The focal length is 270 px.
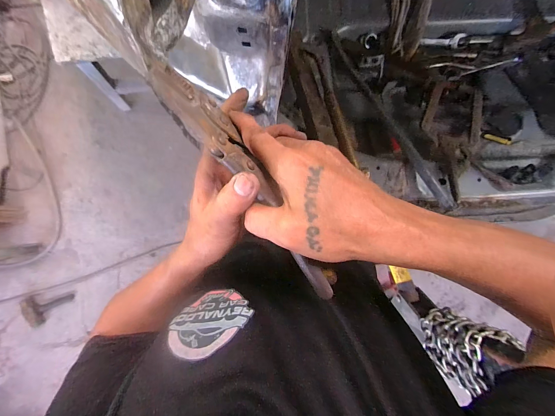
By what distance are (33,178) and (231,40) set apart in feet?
5.14

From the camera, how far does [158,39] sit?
183 mm

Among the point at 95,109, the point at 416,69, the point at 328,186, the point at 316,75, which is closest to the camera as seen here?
the point at 328,186

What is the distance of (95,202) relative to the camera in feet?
4.52

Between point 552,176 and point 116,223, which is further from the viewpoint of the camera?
point 116,223

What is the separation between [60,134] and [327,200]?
5.349ft

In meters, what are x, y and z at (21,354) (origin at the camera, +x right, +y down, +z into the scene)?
(-1.390, 0.799, 1.470)

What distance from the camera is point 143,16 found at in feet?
0.54

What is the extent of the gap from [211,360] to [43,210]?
1.63 meters

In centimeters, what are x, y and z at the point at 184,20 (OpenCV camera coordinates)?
(-6.9, -13.8, 19.7)

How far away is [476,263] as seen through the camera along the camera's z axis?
191 millimetres

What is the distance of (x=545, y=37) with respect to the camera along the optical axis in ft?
2.22

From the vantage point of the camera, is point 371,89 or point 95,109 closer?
point 371,89

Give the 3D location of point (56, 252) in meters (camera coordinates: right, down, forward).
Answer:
(-1.141, 0.231, 1.395)

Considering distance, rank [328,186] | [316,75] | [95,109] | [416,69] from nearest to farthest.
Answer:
[328,186], [316,75], [416,69], [95,109]

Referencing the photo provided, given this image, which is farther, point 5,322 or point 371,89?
point 5,322

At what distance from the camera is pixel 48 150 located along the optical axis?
133.2cm

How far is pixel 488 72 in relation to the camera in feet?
2.30

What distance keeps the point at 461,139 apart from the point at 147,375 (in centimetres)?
75.0

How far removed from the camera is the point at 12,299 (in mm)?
1438

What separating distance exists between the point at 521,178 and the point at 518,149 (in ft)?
0.27

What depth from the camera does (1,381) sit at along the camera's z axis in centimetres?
143.4

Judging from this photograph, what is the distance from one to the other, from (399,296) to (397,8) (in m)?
0.88
